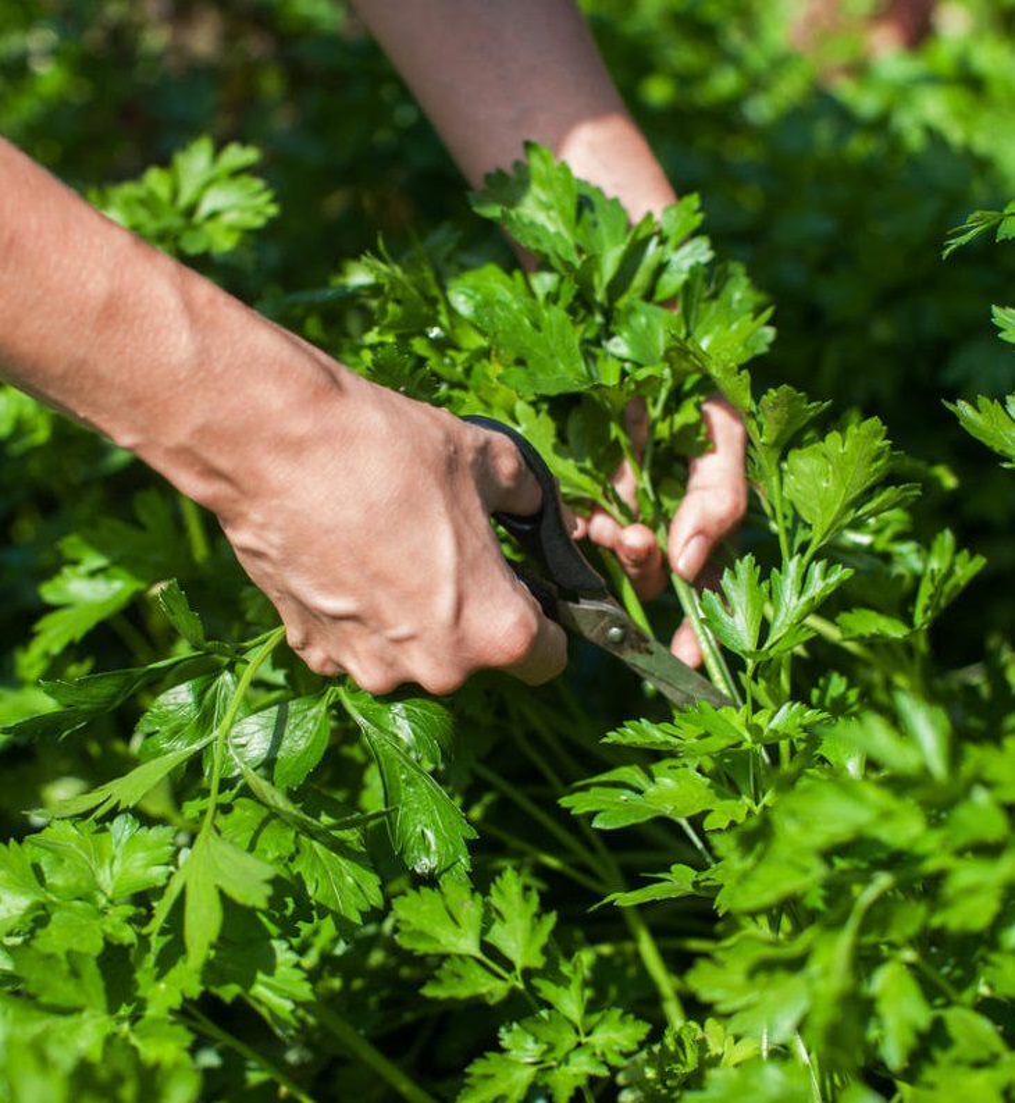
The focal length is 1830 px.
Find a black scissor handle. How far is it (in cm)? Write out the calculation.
Location: (545, 523)
Edges: (492, 417), (579, 593)
Size in pixels = sqrt((579 - 492)^2 + (593 - 417)^2) = 196 px
Real size ≈ 6.2 cm
Distance = focal length * real size / size in pixels = 1830 * 6.2 / 196 = 57.9 cm
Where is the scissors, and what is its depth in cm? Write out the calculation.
Location: (588, 587)
Edges: (463, 417), (680, 704)
Size in pixels = sqrt((680 - 463)^2 + (704 - 417)^2) = 360 px
Real size ≈ 11.5 cm
Distance = focal length * real size / size in pixels = 1830 * 11.5 / 360 = 58.5 cm
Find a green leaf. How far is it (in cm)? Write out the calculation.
Location: (412, 794)
Edges: (344, 690), (449, 870)
Size in pixels = sqrt((449 - 344)^2 + (870 - 690)^2) = 208 px
Real size ≈ 6.3 cm
Distance = focal length * real size / size in pixels = 1830 * 6.3 / 208 = 55.4 cm
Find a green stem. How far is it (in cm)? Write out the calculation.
Location: (616, 885)
Edges: (516, 732), (683, 1021)
Size in pixels = sqrt((683 - 516)^2 + (1021 - 732)^2) = 334 px
Real size ≈ 11.5 cm
Distance = focal length * real size / size in pixels = 1830 * 11.5 / 334 = 63.0 cm
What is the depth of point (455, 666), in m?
0.531
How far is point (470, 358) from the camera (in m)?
0.631
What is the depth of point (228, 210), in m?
0.738
